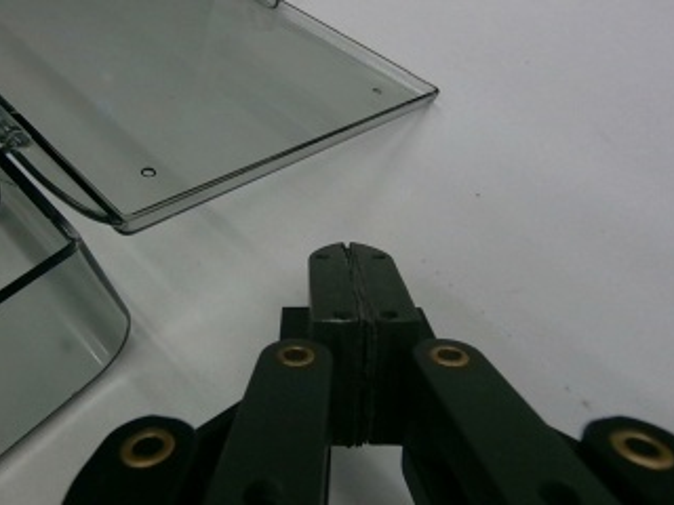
Between the spot at pixel 137,116 and the spot at pixel 432,55, which is further from where the shot was taken? Answer: spot at pixel 432,55
Between the spot at pixel 325,36 and the spot at pixel 83,379, which is further from where the shot was taken? Answer: spot at pixel 325,36
Between the spot at pixel 426,70 and the spot at pixel 167,167, which is further from where the shot was taken? Answer: spot at pixel 426,70
What is the distance between the camera and the spot at pixel 211,398 in cm? Leave out the unit. Answer: 10.4
